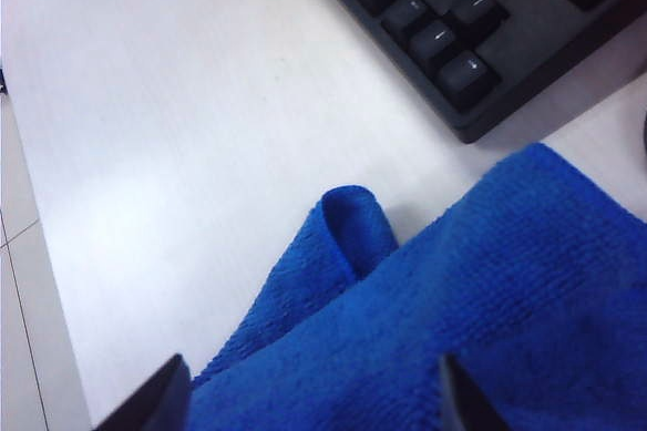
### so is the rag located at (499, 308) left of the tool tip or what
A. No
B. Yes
A

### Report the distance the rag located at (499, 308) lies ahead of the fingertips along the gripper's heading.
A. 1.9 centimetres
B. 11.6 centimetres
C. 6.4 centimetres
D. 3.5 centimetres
A

